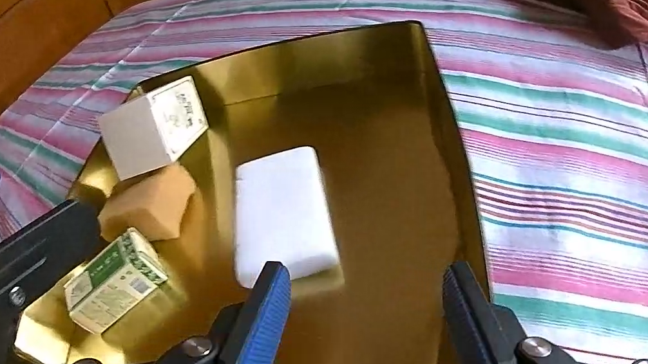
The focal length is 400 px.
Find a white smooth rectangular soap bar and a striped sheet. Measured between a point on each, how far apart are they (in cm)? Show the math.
White smooth rectangular soap bar: at (283, 219), depth ≈ 22.5 cm
Striped sheet: at (576, 132), depth ≈ 25.9 cm
Difference across the image ≈ 20.8 cm
Depth difference = 25.9 - 22.5 = 3.4 cm
Total distance = √(difference across the image² + depth difference²) = √(20.8² + 3.4²) = 21.1 cm
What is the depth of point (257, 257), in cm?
20.6
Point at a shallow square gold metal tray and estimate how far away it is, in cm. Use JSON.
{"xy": [365, 352], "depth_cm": 18.6}
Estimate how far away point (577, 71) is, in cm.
30.5
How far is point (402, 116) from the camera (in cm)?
30.1
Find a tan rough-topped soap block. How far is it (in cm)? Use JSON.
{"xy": [154, 204], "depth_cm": 23.3}
